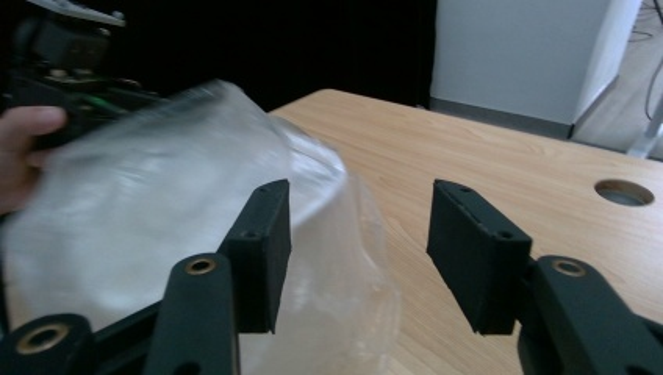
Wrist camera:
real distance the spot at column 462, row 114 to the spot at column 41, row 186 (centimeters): 196.1
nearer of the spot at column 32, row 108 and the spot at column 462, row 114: spot at column 32, row 108
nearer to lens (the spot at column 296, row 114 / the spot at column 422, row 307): spot at column 422, row 307
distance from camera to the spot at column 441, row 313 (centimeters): 27.0
